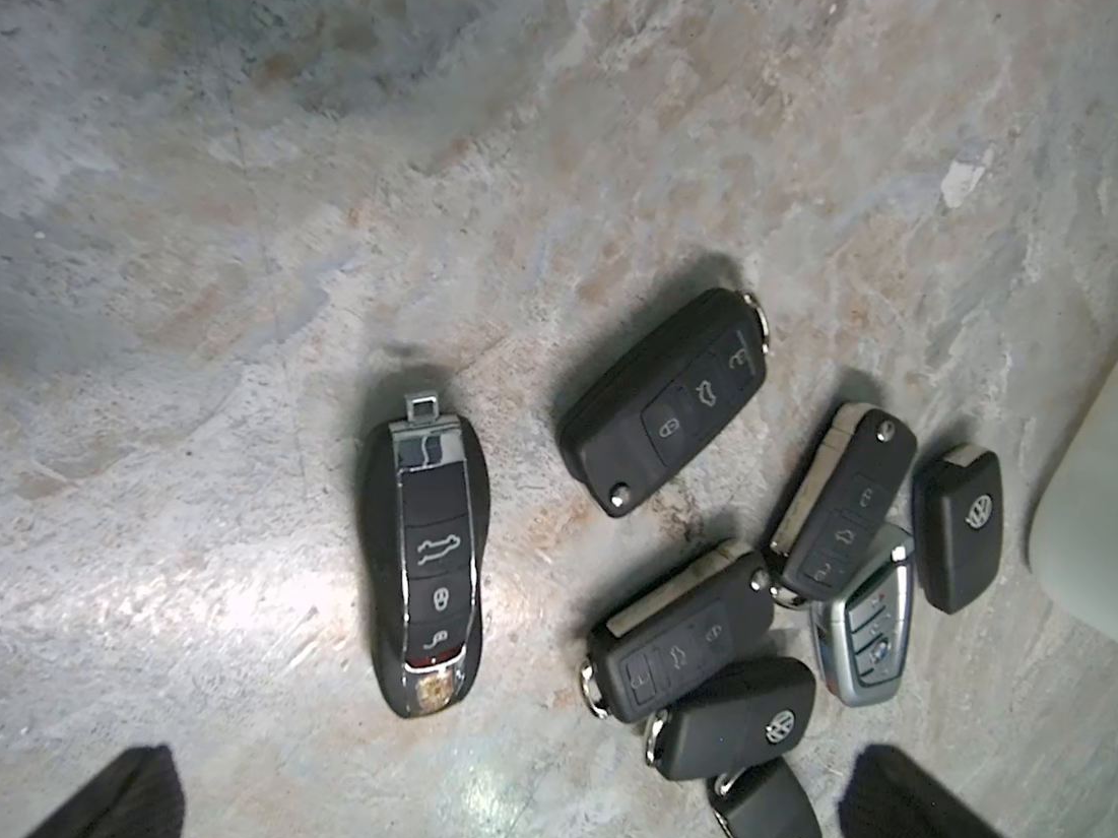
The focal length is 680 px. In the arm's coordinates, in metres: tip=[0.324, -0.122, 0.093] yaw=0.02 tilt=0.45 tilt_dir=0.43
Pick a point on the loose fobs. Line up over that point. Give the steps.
Loose fobs: pixel (426, 552)
Spot straight below the gripper: (383, 542)
Offset right in the picture ≈ 0.009 m
Offset up in the picture ≈ -0.002 m
Picture right, in the arm's axes = (cos(yaw), sin(yaw)) = (cos(0.02), sin(0.02)) = (1.000, 0.020)
Picture up, in the arm's axes = (-sin(yaw), cos(yaw)) = (-0.020, 1.000)
Move = offset right × picture right + offset up × picture up = 0.009 × (1.000, 0.020) + (-0.002) × (-0.020, 1.000) = (0.009, -0.002) m
New position = tip + move = (0.324, -0.122) + (0.009, -0.002) = (0.333, -0.124) m
Length of the move = √(0.009² + (-0.002)²) = 0.009 m
Lined up to begin with (within 0.02 m)? 0.009 < 0.02, so yes
